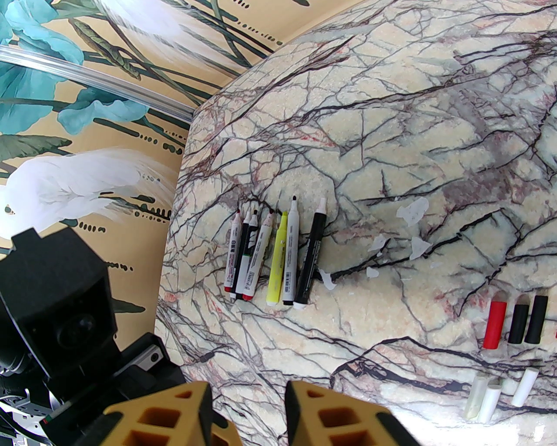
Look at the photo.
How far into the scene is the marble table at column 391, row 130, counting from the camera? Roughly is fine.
28 cm from the camera.
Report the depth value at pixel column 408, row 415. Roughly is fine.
That's 19 cm.
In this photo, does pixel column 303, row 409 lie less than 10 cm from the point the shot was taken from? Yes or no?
yes
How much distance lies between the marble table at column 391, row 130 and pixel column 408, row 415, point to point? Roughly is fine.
Close to 29 cm.
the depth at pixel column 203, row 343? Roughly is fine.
Estimated at 48 cm.
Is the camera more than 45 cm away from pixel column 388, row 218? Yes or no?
no
